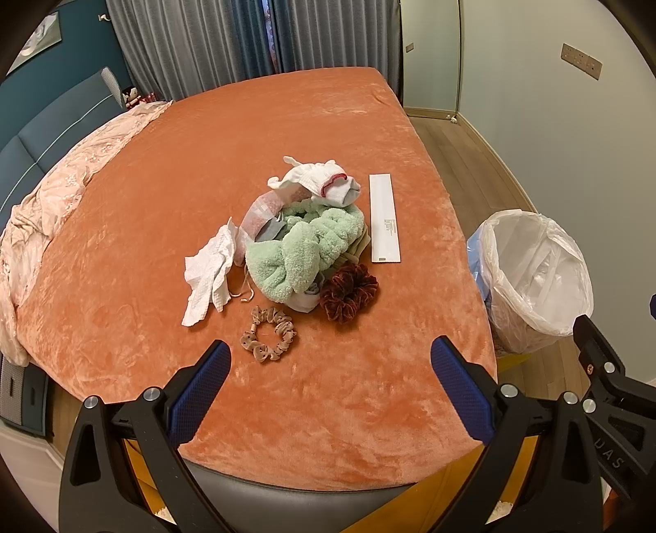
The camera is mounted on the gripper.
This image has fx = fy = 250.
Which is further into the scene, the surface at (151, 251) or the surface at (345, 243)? surface at (151, 251)
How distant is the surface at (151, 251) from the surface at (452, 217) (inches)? 24.1
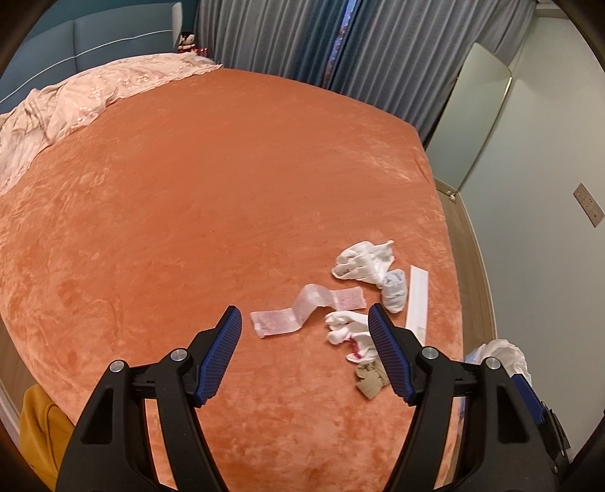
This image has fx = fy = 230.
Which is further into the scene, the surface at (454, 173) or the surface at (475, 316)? surface at (454, 173)
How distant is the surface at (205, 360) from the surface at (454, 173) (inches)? 91.2
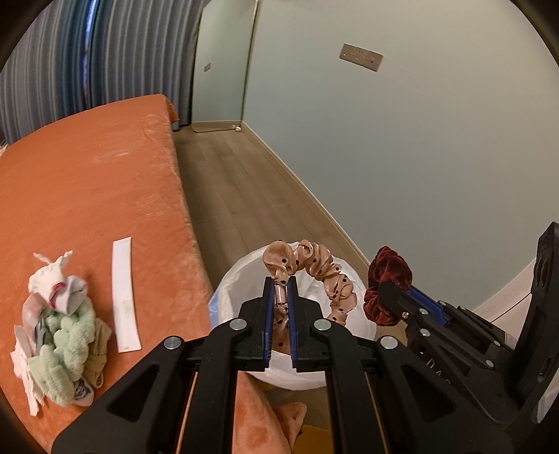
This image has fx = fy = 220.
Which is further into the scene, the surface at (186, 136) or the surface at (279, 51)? surface at (186, 136)
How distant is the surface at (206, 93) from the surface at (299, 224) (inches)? 57.9
